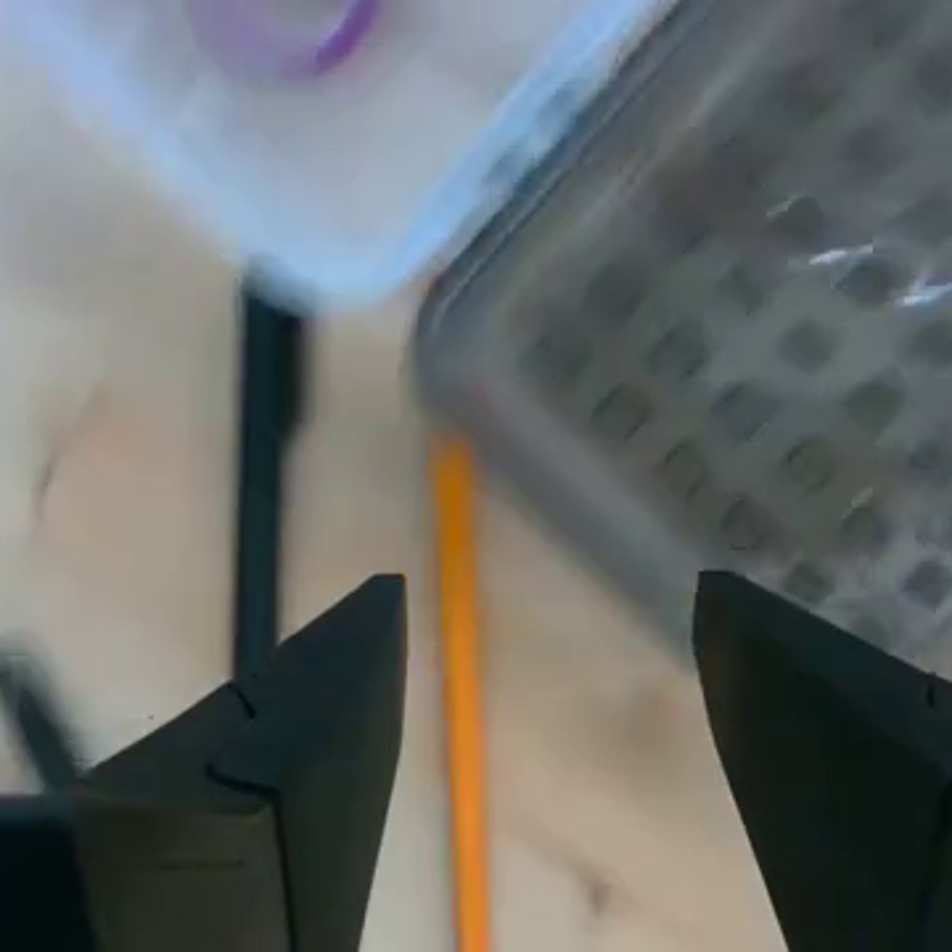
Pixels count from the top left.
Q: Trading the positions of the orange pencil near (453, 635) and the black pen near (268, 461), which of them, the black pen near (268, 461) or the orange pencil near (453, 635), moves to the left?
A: the orange pencil
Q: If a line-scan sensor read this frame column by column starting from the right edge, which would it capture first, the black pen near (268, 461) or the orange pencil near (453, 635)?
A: the orange pencil
